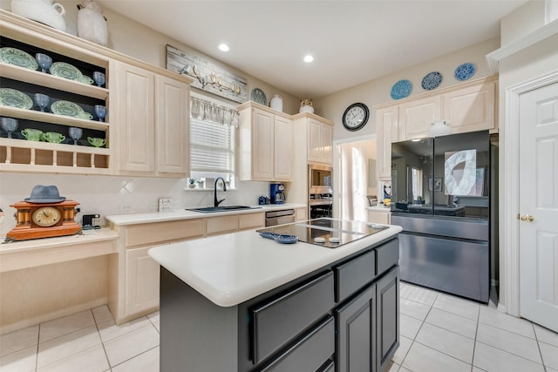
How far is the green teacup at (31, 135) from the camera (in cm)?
194.9
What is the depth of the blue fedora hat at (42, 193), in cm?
186.8
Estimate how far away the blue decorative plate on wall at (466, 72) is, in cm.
317.0
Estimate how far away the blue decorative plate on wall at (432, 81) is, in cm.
343.6
